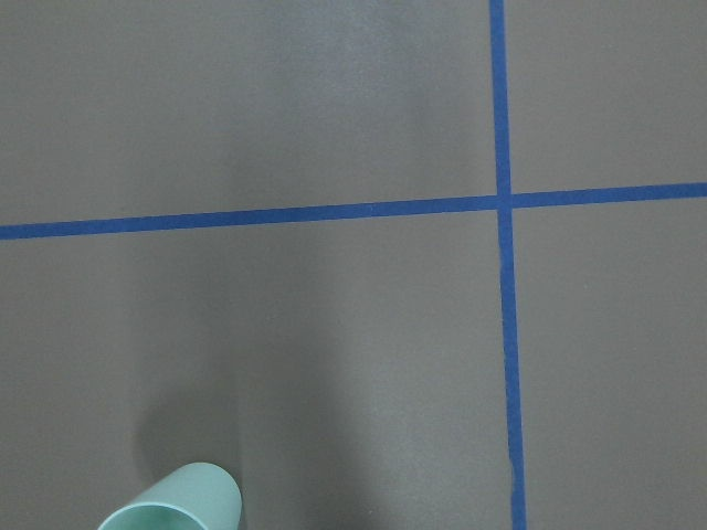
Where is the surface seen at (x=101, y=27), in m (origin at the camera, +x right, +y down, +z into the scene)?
(-0.182, -0.170, 0.366)

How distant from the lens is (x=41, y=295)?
1.209ft

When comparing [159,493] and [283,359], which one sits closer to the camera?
[159,493]

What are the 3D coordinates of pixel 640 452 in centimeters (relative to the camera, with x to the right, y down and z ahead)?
(20.3, 13.4, 36.1)

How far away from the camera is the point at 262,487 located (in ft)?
1.202

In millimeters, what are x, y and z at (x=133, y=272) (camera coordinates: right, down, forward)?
(-159, 7, 367)

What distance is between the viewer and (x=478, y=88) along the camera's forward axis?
0.361m

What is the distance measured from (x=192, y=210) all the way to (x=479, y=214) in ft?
0.673

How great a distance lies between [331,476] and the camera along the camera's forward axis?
0.365 meters

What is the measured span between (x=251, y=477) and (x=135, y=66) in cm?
30.7

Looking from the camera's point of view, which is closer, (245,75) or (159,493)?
(159,493)

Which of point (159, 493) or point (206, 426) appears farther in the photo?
point (206, 426)

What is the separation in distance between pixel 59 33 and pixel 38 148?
8.5 cm

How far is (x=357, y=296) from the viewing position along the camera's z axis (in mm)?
364

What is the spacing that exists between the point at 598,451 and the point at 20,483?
418 mm

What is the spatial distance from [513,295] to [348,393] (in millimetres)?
137

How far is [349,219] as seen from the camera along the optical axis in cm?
36.4

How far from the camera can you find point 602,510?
0.361 m

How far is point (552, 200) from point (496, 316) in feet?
0.299

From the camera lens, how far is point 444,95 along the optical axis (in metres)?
0.361

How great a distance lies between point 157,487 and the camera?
1.013ft
